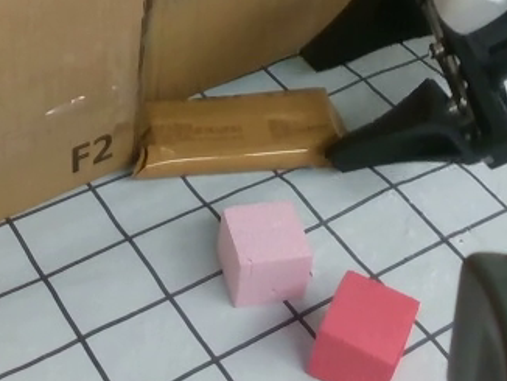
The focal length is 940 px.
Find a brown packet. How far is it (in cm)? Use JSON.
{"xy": [268, 129], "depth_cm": 52.8}
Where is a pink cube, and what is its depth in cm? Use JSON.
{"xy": [265, 251], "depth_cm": 43.6}
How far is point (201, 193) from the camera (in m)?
0.508
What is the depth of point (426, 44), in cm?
61.6
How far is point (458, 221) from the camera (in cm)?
49.9
